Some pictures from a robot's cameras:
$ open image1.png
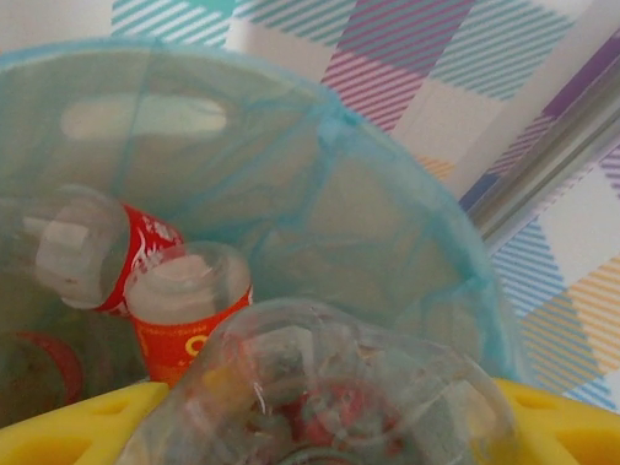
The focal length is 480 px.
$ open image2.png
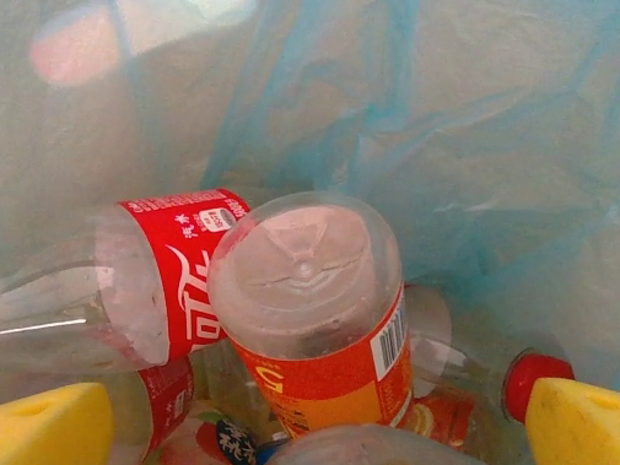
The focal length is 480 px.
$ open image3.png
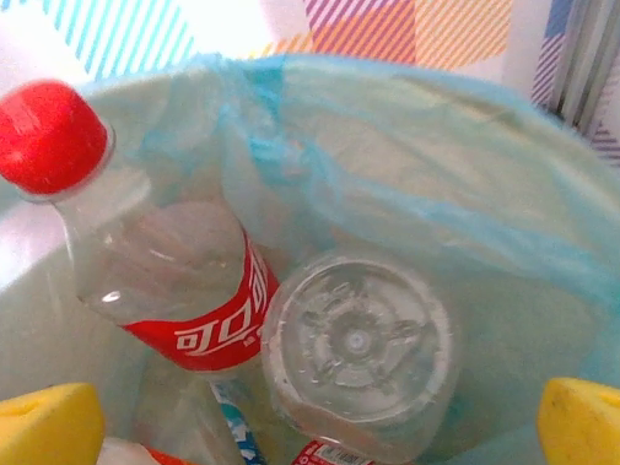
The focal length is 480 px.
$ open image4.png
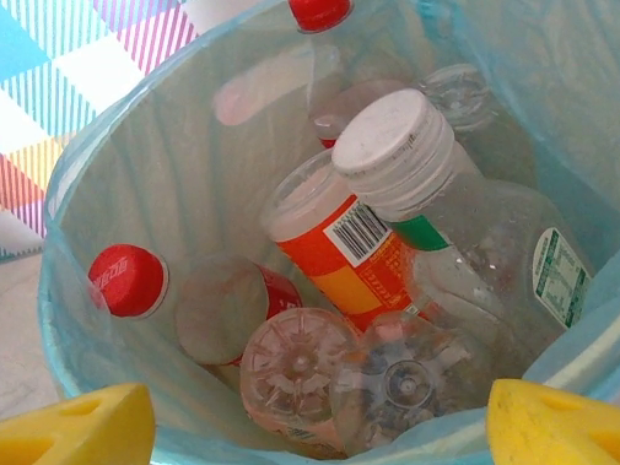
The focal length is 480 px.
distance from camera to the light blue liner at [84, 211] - 23.4 cm
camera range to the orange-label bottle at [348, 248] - 21.4 cm
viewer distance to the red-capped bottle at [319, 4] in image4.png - 23.6 cm
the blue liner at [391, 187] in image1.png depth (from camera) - 26.2 cm
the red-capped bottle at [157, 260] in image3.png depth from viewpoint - 16.0 cm
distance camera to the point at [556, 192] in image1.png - 49.4 cm
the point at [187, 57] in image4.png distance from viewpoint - 28.2 cm
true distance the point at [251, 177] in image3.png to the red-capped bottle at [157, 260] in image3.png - 4.2 cm
